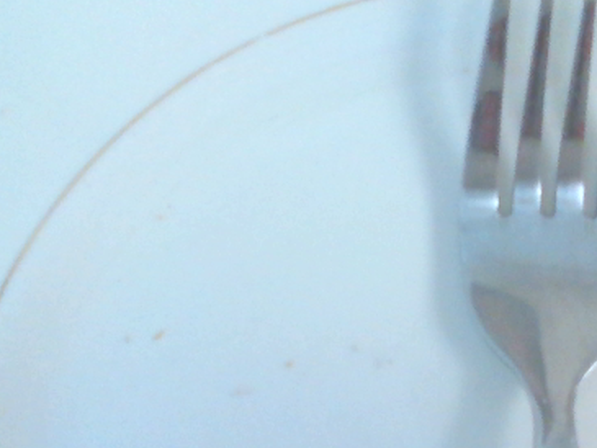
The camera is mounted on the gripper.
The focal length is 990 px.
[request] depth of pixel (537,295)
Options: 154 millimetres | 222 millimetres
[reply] 154 millimetres
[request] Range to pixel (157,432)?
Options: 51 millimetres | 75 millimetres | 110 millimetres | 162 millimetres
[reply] 162 millimetres
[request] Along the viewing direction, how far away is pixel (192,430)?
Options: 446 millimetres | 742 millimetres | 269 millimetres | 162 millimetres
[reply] 162 millimetres
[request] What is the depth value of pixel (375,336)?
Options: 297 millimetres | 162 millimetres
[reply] 162 millimetres
